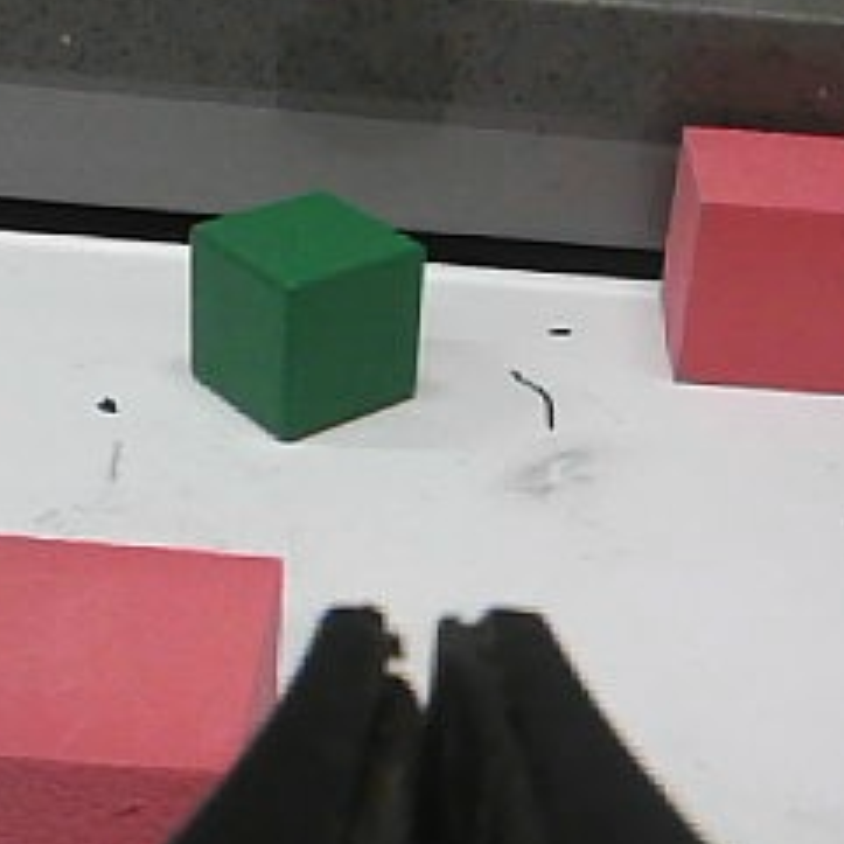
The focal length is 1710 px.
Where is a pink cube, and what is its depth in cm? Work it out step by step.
Position in the image: (786, 229)
Edges: (776, 385), (793, 133)
Size in pixels = √((793 − 776)² + (385 − 133)²) = 253 px
Physical size ≈ 7.9 cm
Depth = focal length × physical size ÷ size in pixels = 1710 × 7.9 ÷ 253 = 53.4 cm
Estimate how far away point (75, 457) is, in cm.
46.1
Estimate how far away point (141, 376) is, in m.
0.501
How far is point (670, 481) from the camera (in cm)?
47.0
